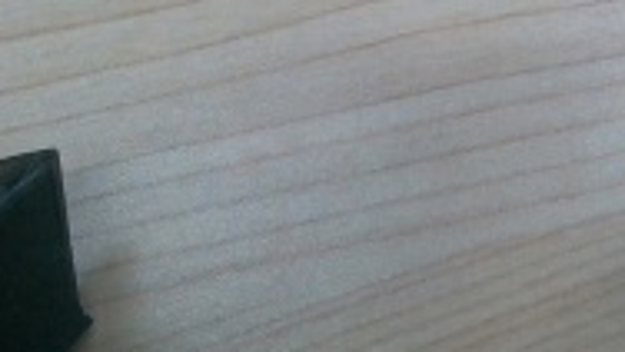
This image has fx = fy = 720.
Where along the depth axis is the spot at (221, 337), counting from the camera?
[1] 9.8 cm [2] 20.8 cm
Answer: [1]
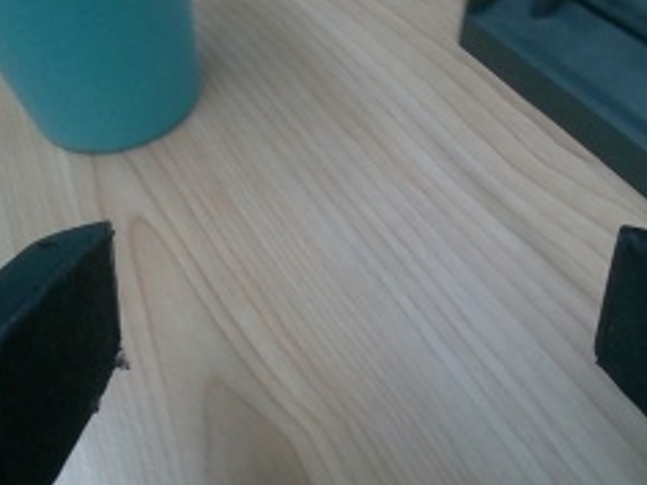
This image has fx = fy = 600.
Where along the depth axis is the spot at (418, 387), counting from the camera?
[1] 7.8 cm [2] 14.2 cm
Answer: [2]
